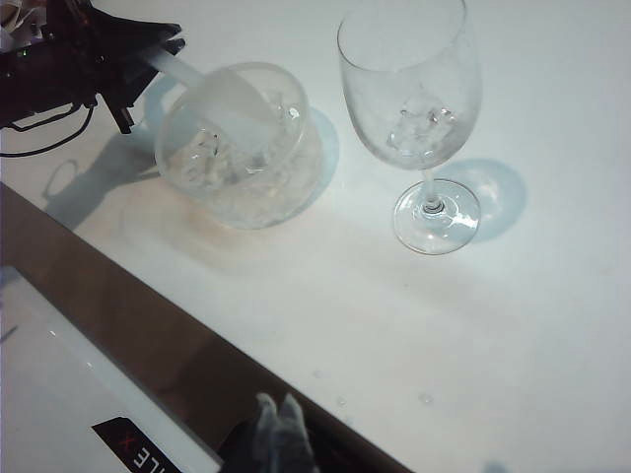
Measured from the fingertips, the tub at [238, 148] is 38.8 centimeters away.
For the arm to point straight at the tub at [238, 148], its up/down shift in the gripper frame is 8.1 centimeters down.
